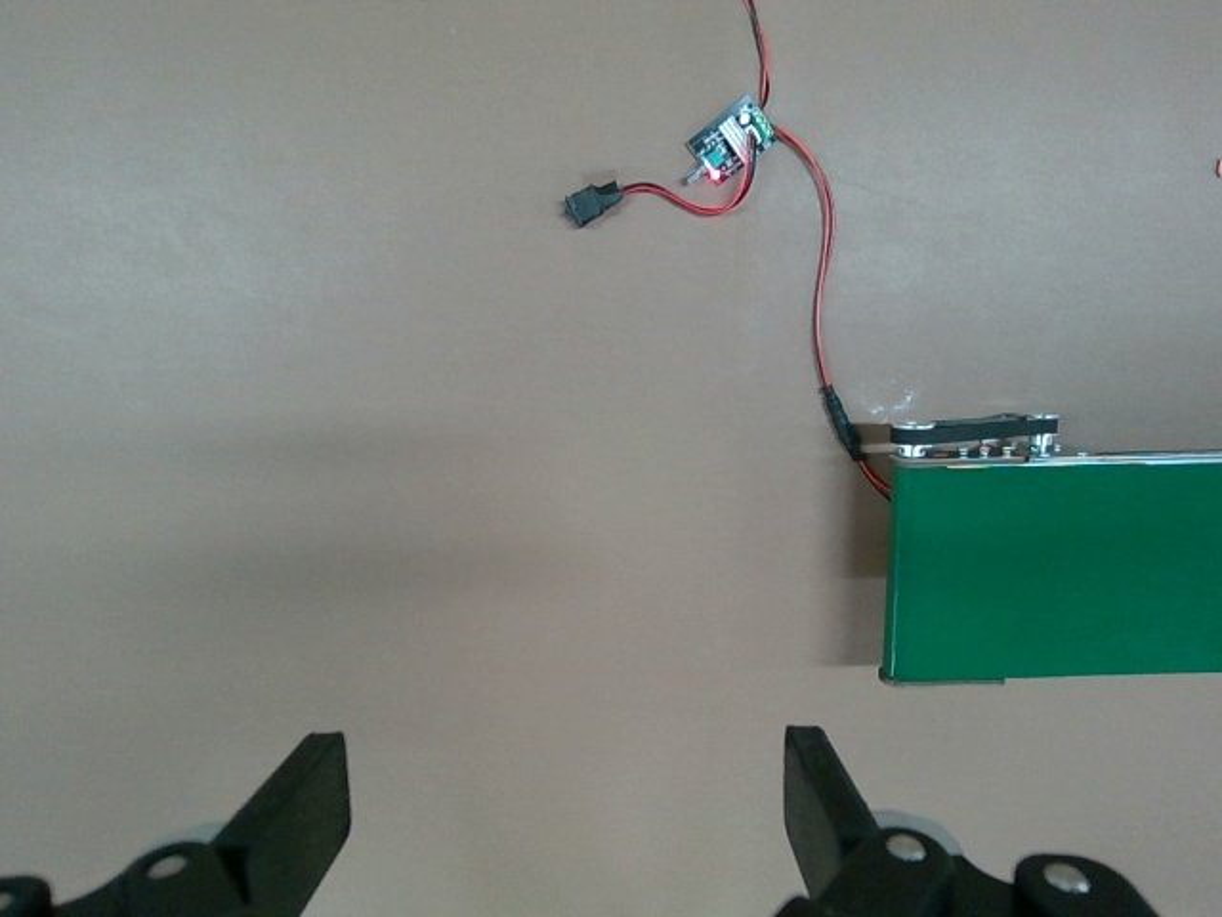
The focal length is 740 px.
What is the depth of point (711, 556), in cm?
55.7
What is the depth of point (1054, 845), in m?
0.610
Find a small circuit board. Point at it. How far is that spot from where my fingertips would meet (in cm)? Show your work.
Where the fingertips would meet: at (570, 746), depth ≈ 16.4 cm
Small circuit board: at (718, 148), depth ≈ 49.0 cm
Ahead = object depth - fingertip depth = 49.0 - 16.4 = 32.6 cm
Right of the fingertips ≈ 7.8 cm
Down from the fingertips ≈ -27.4 cm
Distance = √(ahead² + right² + down²) = √(32.6² + 7.8² + (-27.4)²) = 43.3 cm
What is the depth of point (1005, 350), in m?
0.526
